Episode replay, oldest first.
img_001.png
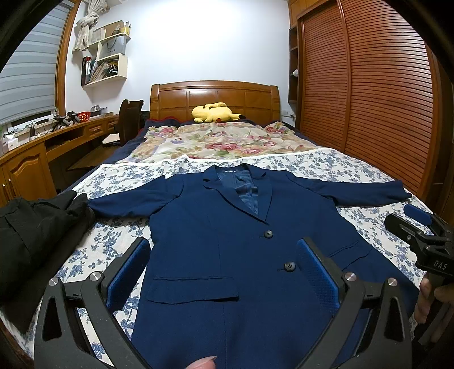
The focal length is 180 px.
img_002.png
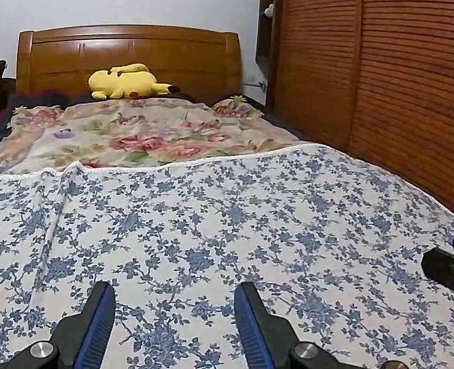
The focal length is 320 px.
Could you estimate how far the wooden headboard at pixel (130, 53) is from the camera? Approx. 169.4cm.
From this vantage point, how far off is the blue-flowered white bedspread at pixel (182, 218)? Approx. 60.3cm.
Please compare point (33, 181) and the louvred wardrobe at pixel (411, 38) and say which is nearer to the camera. Point (33, 181).
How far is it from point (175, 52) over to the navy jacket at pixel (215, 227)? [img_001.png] Approx. 192.7cm.
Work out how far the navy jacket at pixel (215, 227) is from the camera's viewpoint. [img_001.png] Approx. 33.4cm.
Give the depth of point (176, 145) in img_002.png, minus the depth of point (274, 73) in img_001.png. -50.1cm.
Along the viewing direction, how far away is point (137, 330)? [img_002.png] Approx. 33.0cm.
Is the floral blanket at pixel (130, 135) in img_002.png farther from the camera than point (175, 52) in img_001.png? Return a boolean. False
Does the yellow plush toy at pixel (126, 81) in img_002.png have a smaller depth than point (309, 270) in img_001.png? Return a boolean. False
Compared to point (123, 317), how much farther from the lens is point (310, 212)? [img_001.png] Approx. 22.8cm.
